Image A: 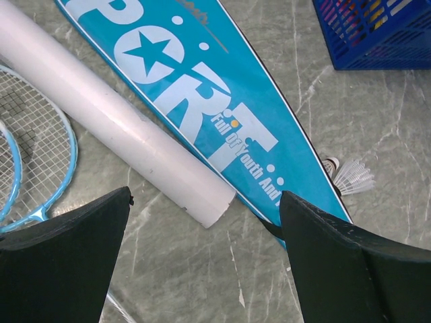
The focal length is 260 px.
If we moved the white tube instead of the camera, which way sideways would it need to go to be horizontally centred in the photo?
right
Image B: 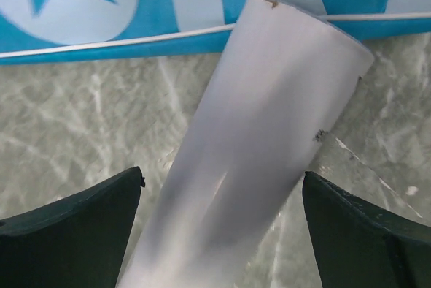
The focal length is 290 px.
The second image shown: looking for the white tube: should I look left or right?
right
